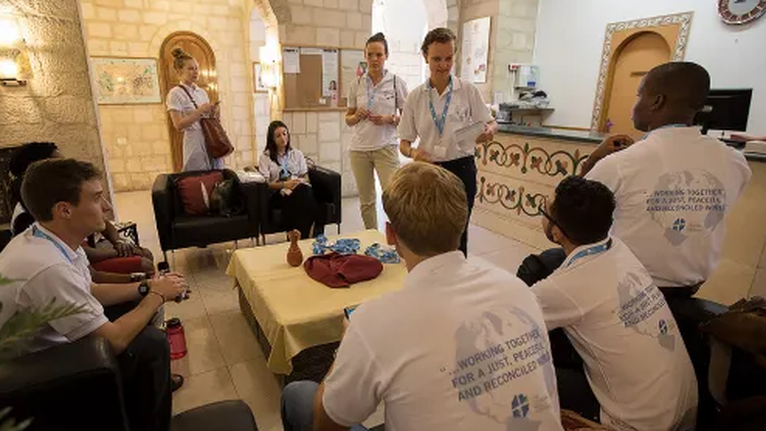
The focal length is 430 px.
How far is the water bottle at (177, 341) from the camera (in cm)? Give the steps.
Edges: (172, 317), (180, 358)
Physical span ≈ 21.9 cm
Span in pixels = √((180 - 172)² + (358 - 317)²) = 42 px
Depth = focal length · physical span / span in pixels = 430 · 21.9 / 42 = 224.2 cm
